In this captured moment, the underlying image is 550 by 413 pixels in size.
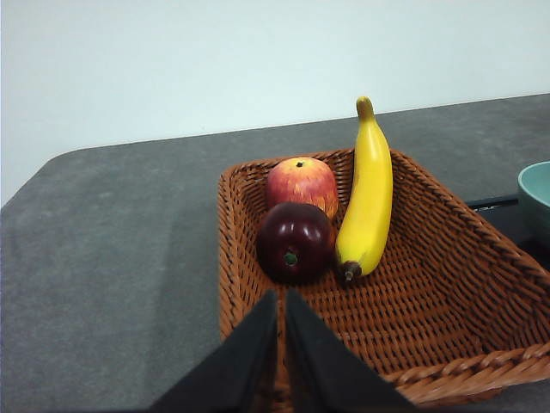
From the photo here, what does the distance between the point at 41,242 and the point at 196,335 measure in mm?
244

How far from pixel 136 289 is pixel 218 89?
1.425 ft

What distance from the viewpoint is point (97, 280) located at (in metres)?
0.360

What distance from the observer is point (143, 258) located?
38.4 centimetres

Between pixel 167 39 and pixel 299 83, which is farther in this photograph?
pixel 299 83

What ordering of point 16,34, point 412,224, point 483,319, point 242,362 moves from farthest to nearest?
point 16,34 → point 412,224 → point 483,319 → point 242,362

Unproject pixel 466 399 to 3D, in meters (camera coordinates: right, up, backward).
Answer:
(0.107, -0.111, -0.226)

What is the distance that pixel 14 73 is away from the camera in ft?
2.009

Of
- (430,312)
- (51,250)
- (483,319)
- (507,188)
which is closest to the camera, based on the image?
(483,319)

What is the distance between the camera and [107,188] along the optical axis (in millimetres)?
536

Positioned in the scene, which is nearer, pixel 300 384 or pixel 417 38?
pixel 300 384

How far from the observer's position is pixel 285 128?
2.338ft

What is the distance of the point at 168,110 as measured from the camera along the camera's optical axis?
0.680 m

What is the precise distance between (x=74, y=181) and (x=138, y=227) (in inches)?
7.89

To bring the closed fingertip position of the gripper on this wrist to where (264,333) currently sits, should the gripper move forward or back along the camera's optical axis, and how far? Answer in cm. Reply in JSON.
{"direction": "back", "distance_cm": 3.1}

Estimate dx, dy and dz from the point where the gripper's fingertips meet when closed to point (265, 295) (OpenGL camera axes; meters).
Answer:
(-0.006, 0.003, 0.007)

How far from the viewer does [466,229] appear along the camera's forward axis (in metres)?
0.292

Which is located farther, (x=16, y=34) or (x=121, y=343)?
(x=16, y=34)

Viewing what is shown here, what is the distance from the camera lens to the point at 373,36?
0.681 m

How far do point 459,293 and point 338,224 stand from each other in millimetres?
136

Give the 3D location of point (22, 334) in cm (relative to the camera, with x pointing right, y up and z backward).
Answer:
(-20.2, -10.0, -30.6)

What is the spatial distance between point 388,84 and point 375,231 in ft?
1.640

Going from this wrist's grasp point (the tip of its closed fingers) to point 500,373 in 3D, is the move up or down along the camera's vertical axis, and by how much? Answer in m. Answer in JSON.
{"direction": "down", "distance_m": 0.047}

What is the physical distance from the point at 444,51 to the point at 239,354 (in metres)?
0.772

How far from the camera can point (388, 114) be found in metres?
0.744

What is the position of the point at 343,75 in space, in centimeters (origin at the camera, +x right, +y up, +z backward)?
(11.1, 23.7, -70.4)

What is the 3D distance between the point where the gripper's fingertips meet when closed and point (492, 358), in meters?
0.125
